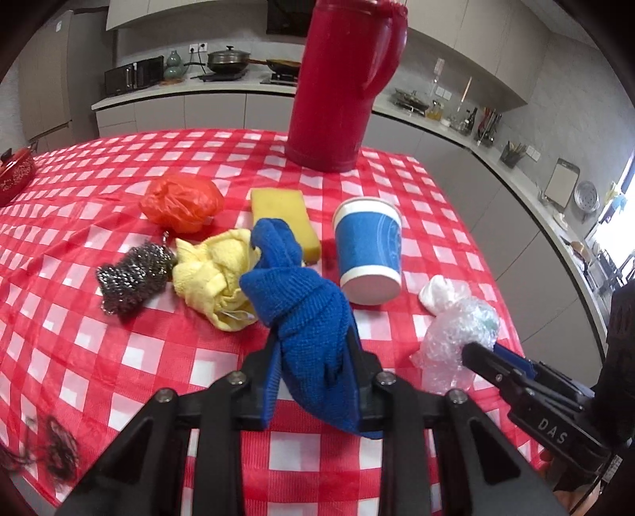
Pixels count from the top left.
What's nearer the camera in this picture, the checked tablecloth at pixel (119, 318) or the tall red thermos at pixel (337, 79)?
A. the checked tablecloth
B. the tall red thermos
A.
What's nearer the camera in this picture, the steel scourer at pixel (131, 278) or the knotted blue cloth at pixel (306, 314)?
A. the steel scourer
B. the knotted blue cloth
B.
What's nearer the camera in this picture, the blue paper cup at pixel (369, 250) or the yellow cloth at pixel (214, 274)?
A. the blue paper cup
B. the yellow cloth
B.
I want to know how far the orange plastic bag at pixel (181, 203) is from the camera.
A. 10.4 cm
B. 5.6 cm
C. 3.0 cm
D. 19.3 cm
D.
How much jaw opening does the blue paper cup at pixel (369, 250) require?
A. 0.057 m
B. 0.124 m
A.
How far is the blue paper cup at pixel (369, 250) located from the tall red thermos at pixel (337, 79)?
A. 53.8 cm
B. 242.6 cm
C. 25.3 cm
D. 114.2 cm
C.
